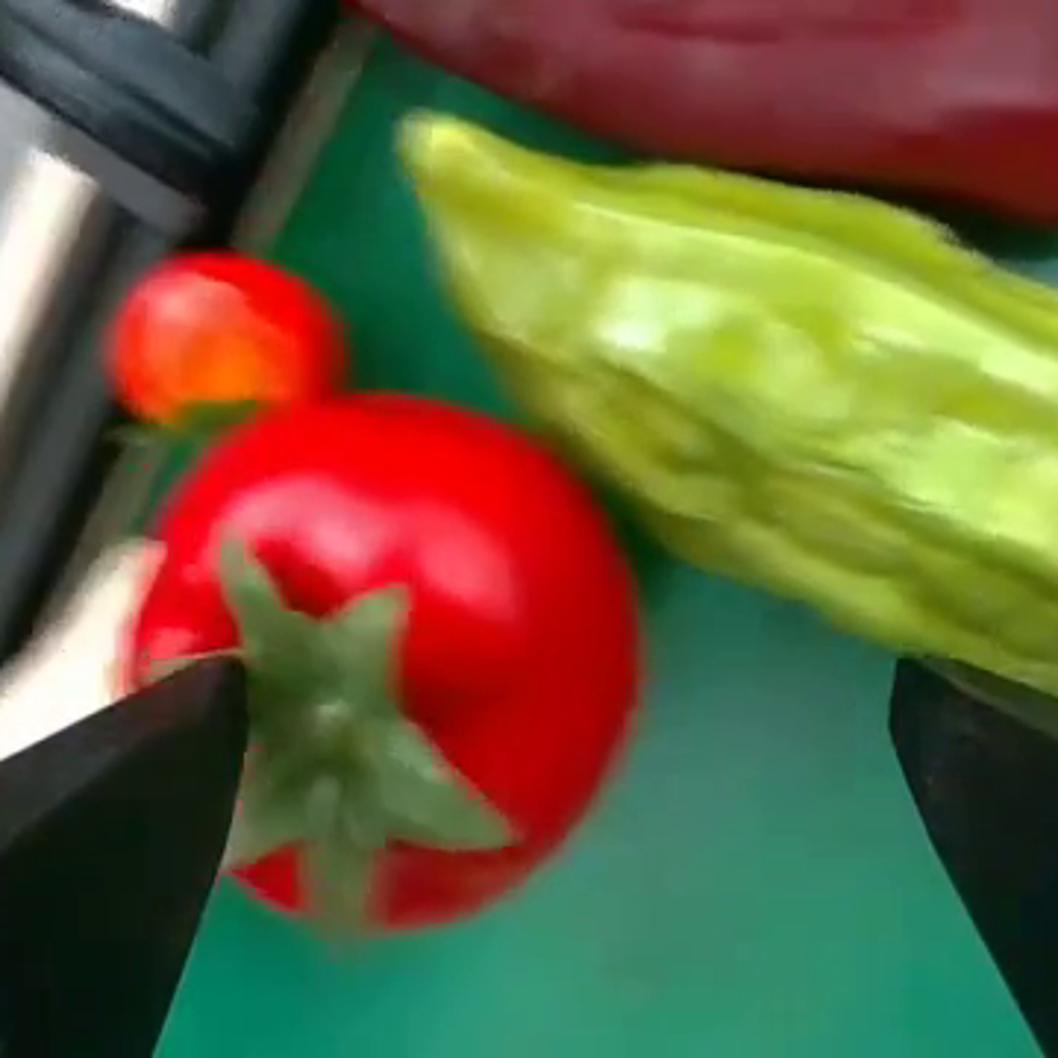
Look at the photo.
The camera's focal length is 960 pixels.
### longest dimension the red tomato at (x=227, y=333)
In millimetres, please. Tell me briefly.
About 35 millimetres.

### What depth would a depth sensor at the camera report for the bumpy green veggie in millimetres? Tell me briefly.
Approximately 102 millimetres.

